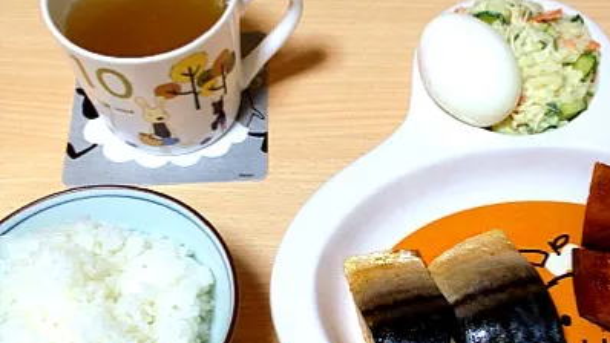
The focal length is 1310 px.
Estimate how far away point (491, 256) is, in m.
0.56
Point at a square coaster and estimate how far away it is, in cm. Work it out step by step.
Location: (183, 169)
Endpoints: (65, 160), (267, 133)
Span in pixels = √((267 - 65)² + (160 - 133)²) = 204 px
True span ≈ 9.4 cm
Depth = focal length · true span / span in pixels = 1310 · 9.4 / 204 = 60.4 cm
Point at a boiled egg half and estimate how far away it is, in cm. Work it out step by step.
Location: (469, 69)
Endpoints: (432, 20), (505, 118)
Span in pixels = √((505 - 432)² + (118 - 20)²) = 122 px
True span ≈ 5.4 cm
Depth = focal length · true span / span in pixels = 1310 · 5.4 / 122 = 58.0 cm
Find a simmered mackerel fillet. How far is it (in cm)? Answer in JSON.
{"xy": [500, 307], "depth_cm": 54.4}
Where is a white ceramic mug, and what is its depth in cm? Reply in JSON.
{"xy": [177, 75], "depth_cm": 55.4}
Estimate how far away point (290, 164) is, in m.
0.60
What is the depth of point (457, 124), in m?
0.59
